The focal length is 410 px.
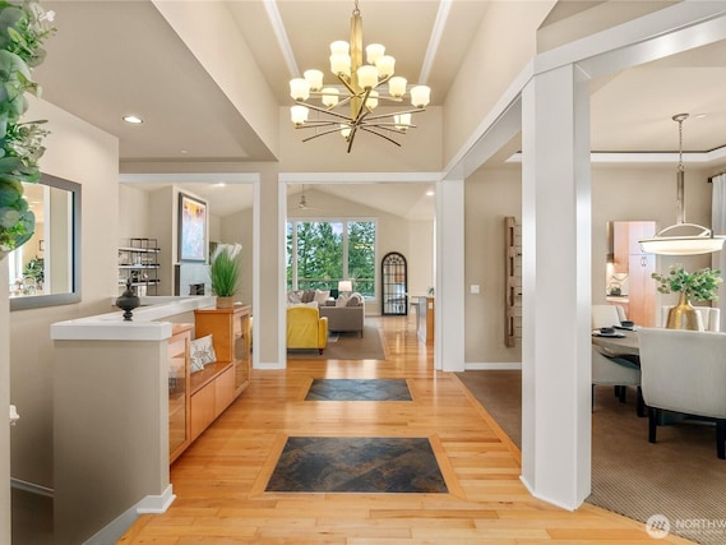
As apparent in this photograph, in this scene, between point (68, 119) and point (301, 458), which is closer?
point (301, 458)

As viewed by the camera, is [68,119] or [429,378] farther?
[429,378]

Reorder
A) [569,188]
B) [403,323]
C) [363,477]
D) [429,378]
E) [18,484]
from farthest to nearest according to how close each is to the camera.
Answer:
[403,323] → [429,378] → [18,484] → [363,477] → [569,188]

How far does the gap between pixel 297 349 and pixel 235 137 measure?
3.34 meters

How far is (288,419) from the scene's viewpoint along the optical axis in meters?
3.65

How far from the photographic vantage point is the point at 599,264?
5.66 meters

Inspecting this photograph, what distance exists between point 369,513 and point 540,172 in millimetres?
2128

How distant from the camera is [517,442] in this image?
3.18m

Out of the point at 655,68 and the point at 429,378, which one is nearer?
the point at 655,68

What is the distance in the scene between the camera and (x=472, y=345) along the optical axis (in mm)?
5523

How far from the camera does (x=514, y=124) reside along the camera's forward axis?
3197 millimetres

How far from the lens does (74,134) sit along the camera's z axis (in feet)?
12.2

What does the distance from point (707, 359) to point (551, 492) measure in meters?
1.52

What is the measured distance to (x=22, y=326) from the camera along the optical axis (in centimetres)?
320

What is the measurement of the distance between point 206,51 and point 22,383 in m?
2.93

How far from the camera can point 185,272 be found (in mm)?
9487

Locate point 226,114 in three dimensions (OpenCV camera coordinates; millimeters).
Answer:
(-1215, -1405, 3636)

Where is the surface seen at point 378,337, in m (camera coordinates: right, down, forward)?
(0.29, 1.27, 8.03)

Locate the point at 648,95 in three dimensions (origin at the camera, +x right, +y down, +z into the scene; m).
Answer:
(2.47, -1.53, 3.61)

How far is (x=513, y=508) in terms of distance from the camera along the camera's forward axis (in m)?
2.32

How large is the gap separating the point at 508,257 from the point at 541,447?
11.1 feet

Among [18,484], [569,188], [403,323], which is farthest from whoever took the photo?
[403,323]

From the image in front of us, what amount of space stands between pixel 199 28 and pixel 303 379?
12.1ft
